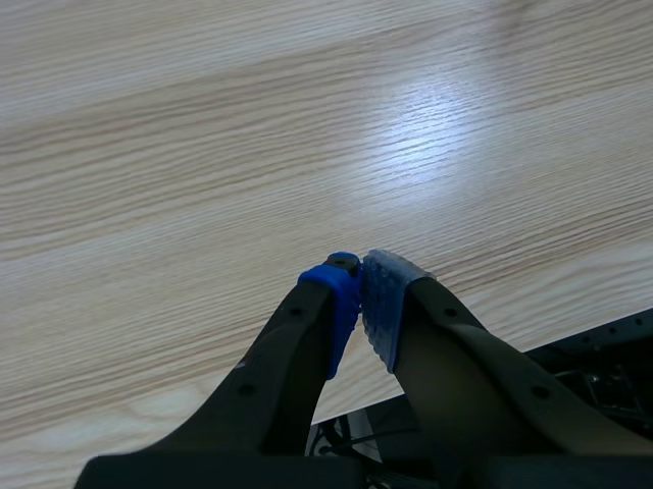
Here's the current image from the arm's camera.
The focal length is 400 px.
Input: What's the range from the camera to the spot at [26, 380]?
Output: About 192mm.
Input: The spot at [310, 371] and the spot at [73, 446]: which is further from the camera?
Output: The spot at [73, 446].
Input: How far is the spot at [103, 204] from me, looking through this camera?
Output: About 215mm.
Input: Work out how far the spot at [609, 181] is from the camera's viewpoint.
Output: About 219mm.
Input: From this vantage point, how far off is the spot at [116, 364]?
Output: About 195mm.
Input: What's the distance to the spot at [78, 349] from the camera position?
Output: About 196mm.
